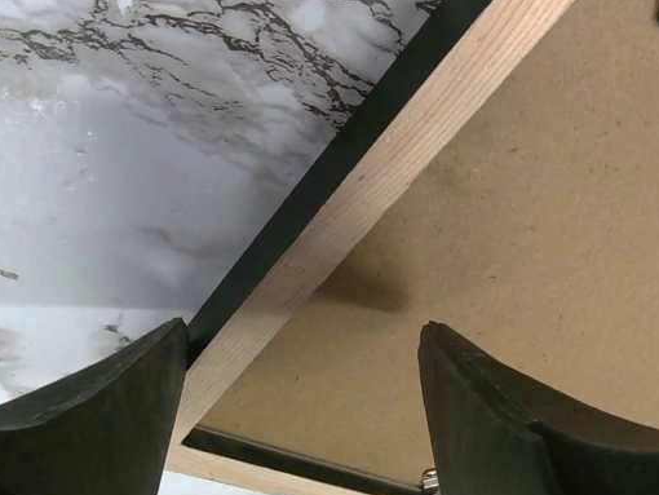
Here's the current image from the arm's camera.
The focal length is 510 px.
**distance from camera to the surface at [21, 288]?**
I'd estimate 14.4 centimeters.

**Check whether the distance from the camera to the surface at [642, 122] is below 10 centimeters. Write 1 for yes and 0 for no.**
0

**Find the real distance, not the image one, between the surface at [171, 78] and the surface at [247, 299].**
Around 5.9 centimeters, point to point.

**Relative to the camera, is the surface at [171, 78] farther off than the surface at [505, 213]? Write 1 for yes and 0 for no.**
0

**what is distance of the surface at [247, 299] to the camera**
13.8 centimeters, roughly.

**camera to the surface at [293, 243] distance pls**
It's roughly 13.1 centimeters from the lens.

**Along the viewing direction, how far away is the surface at [411, 272]?**
15.7 centimeters or so.

**how far away is the surface at [293, 243] from the surface at [505, 213]**
Best guess: 6.5 centimeters.

